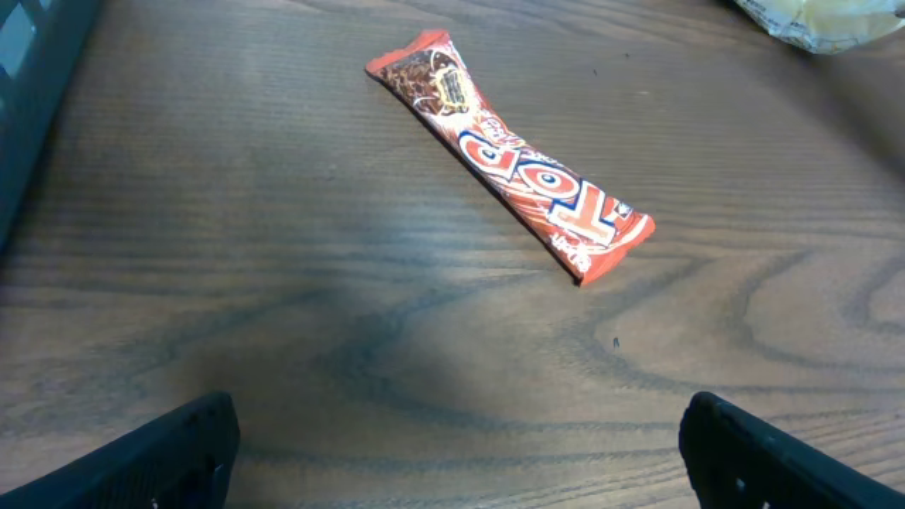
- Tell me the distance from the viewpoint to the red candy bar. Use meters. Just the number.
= 0.235
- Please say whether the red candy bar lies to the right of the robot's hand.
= yes
